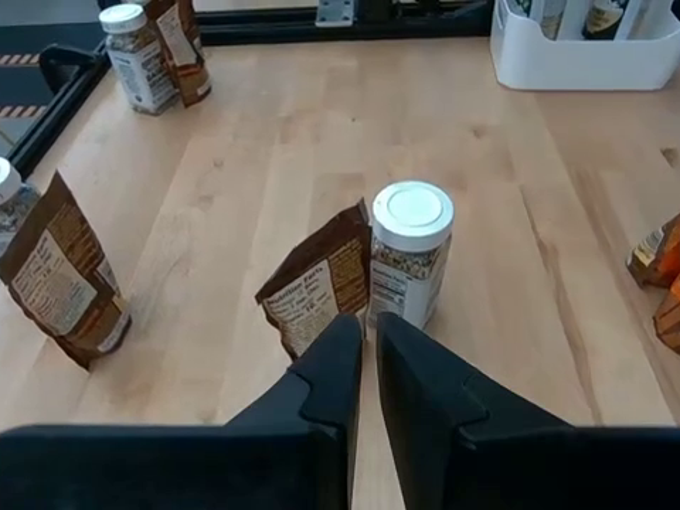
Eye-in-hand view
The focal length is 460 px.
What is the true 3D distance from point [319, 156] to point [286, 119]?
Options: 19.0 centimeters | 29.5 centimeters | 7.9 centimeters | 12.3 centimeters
7.9 centimeters
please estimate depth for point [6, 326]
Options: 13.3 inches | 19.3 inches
13.3 inches
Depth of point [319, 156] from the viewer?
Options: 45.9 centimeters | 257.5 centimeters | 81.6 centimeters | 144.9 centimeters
45.9 centimeters
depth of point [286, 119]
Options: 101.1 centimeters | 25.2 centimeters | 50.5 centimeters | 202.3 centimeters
50.5 centimeters
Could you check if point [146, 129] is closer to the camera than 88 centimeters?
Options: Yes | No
Yes
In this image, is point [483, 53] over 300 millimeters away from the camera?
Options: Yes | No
Yes
